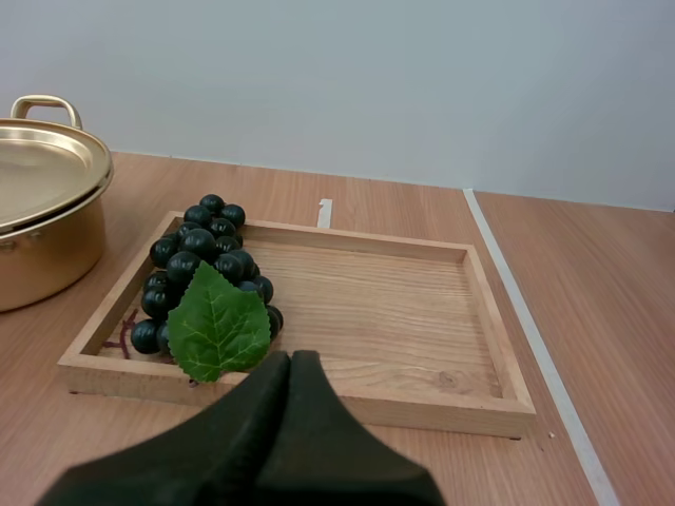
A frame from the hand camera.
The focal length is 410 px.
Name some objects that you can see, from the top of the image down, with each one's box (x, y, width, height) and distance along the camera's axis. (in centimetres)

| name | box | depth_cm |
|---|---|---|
| gold metal pot | [0, 95, 113, 216] | 27.6 |
| black grape bunch | [131, 194, 153, 160] | 29.6 |
| wooden tray | [59, 213, 476, 224] | 28.2 |

